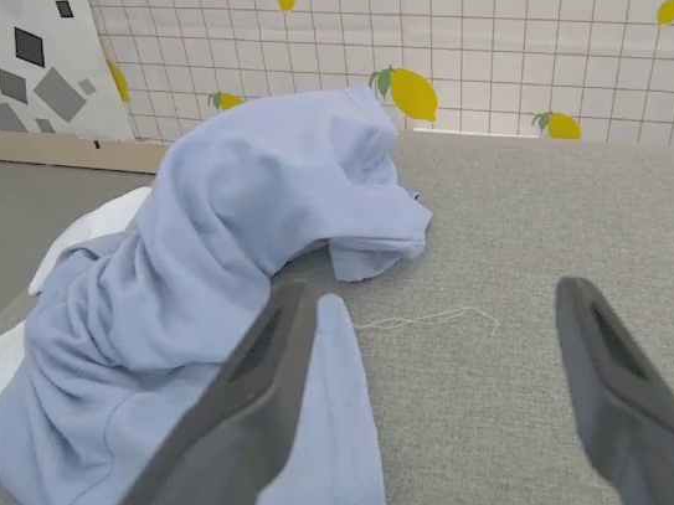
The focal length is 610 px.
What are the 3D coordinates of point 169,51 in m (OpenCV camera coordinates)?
(-0.292, -0.358, 1.112)

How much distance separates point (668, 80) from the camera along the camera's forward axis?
870 mm

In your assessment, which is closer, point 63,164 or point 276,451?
point 276,451

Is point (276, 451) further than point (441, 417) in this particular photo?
No

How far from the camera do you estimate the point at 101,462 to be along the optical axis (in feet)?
0.82

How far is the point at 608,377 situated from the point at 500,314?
0.750ft

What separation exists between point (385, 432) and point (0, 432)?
0.16 m

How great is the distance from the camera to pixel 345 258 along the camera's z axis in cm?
32.7

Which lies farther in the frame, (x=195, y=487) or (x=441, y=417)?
(x=441, y=417)

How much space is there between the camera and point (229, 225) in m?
0.32

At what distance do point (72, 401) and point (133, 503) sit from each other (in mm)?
224

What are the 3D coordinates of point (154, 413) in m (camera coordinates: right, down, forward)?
(-0.075, 0.067, 0.261)

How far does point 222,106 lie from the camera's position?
1144 mm

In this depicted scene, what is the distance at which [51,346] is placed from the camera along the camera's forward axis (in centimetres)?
28.0

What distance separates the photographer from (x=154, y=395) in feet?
0.89

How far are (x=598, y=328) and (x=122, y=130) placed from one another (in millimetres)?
1271

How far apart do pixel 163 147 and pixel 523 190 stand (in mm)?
987

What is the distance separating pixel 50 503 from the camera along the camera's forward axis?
0.24m

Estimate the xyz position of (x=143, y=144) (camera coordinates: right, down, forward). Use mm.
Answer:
(-379, -216, 1254)

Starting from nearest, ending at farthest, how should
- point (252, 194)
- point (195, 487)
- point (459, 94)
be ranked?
point (195, 487)
point (252, 194)
point (459, 94)

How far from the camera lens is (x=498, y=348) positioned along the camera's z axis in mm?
284

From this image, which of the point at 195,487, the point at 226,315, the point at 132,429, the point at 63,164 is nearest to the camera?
the point at 195,487

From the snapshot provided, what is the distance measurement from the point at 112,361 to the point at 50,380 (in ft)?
0.09
